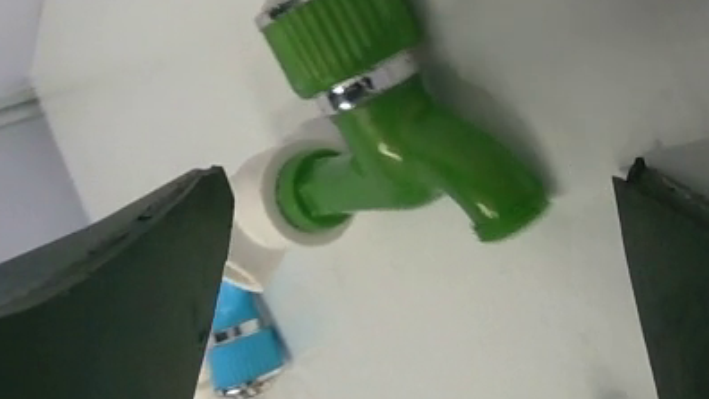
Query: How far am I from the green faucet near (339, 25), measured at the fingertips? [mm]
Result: Close to 49 mm.
